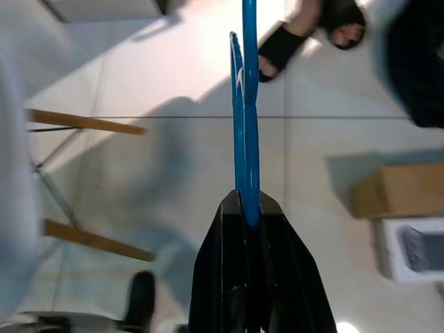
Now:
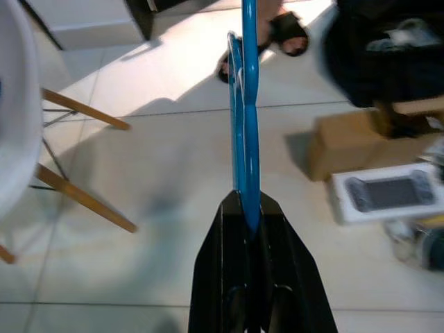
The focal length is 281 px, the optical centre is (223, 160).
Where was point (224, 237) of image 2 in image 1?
on the gripper
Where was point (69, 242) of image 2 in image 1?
[79, 267]
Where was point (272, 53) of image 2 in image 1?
[317, 44]
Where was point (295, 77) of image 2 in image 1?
[345, 79]
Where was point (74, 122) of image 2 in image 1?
hidden
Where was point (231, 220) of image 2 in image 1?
on the gripper
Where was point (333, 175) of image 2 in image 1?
[384, 220]
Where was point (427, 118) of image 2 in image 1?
out of view
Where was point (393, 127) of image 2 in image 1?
out of view
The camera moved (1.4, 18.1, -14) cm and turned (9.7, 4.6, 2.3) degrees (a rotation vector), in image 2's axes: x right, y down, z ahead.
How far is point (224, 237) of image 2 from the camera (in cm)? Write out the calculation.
Match in image 1: it moves with the camera, so can't triangulate
Estimated depth ≈ 7.2 cm
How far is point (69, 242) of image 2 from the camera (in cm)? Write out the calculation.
Match in image 1: (79, 267)
Lens distortion: small
With the camera's turn undone = (79, 267) rotated by (-9.7, -4.6, -2.3) degrees = (41, 340)
Disparity in y = 340 − 242 = 98 px
Pixels from centre = 340 − 160 = 180 px
Depth = (focal length × move down − pixels from centre × move ahead) / disparity = (281 × 18.1 − 180 × (-14)) / 98 = (5086.1 − (-2520)) / 98 = 7606.1 / 98 = 77.6 cm
